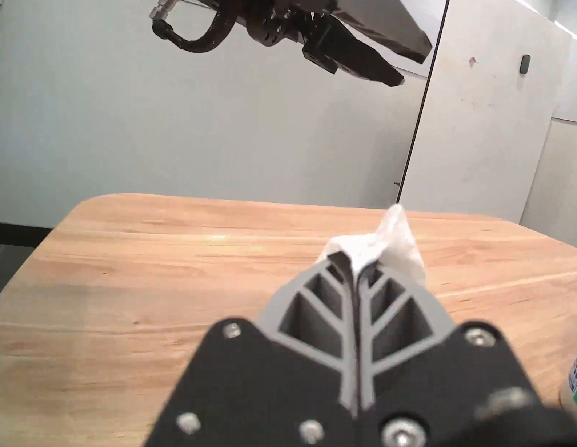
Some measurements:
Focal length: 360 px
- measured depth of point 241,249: 42.9 centimetres
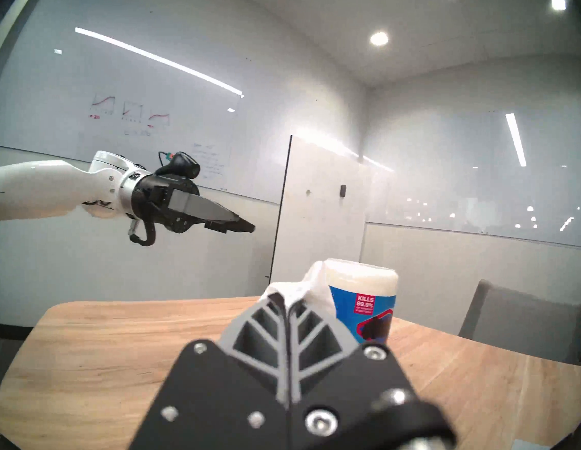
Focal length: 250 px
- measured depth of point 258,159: 225.2 centimetres
